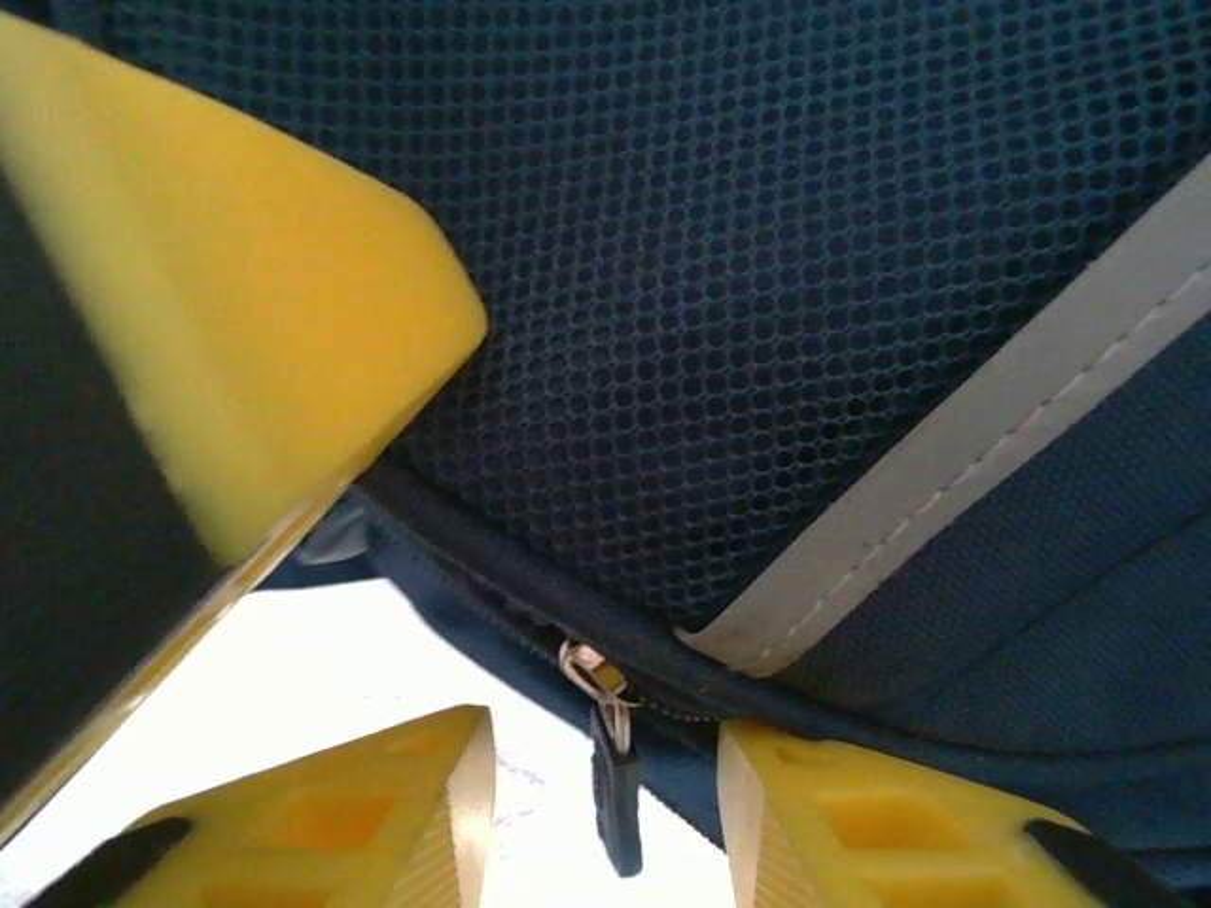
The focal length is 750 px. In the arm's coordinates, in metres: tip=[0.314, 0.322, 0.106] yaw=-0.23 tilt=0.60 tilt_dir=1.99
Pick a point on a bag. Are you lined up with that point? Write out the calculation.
Bag: at (825, 426)
Where the gripper would land if it went straight down: (614, 738)
Offset right in the picture: about 0.028 m
Offset up in the picture: about 0.038 m
Picture right, in the arm's axes = (cos(yaw), sin(yaw)) = (cos(-0.23), sin(-0.23)) = (0.974, -0.228)
Picture up, in the arm's axes = (-sin(yaw), cos(yaw)) = (0.228, 0.974)
Move = offset right * picture right + offset up * picture up = 0.028 * (0.974, -0.228) + 0.038 * (0.228, 0.974) = (0.036, 0.031) m
Goal = tip + move = (0.314, 0.322) + (0.036, 0.031) = (0.350, 0.353) m
Length of the move = sqrt(0.036^2 + 0.031^2) = 0.048 m
Lined up (within 0.02 m)? 0.048 >= 0.02, so no
